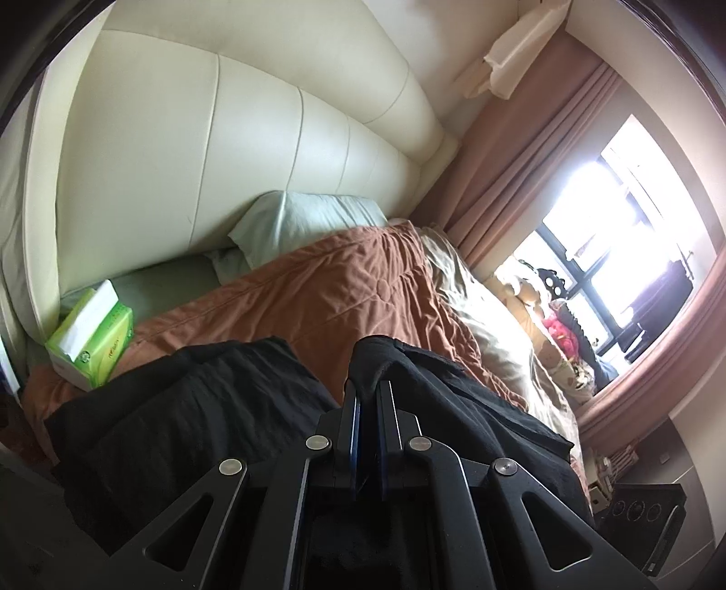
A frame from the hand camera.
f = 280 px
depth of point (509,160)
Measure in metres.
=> 1.254
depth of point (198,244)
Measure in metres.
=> 0.468
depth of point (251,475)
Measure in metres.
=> 0.062
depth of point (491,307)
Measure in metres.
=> 1.277
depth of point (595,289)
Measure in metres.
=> 1.920
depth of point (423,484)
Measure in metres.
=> 0.064
